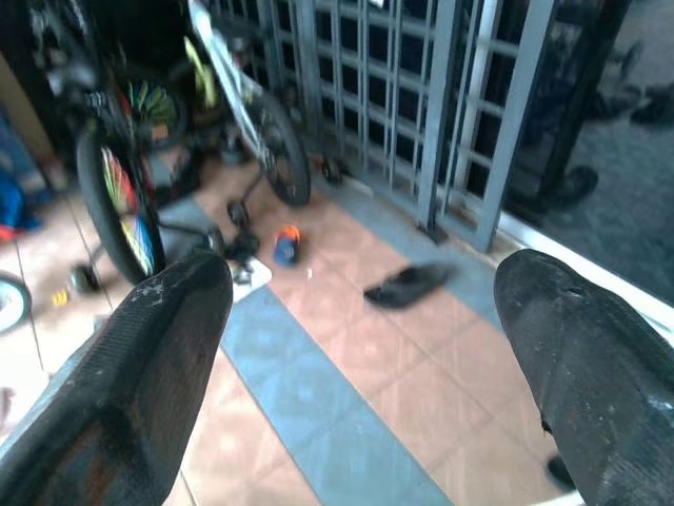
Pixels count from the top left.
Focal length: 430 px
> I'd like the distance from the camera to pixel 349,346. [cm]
Around 108.5 centimetres.
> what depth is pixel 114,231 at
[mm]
Around 974 millimetres.
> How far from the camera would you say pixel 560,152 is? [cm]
Around 111.3 centimetres.
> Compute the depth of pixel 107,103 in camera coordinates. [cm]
Around 119.8 centimetres.
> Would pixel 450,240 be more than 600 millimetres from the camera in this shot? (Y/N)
Y.
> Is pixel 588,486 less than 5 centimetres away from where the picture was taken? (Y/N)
N.
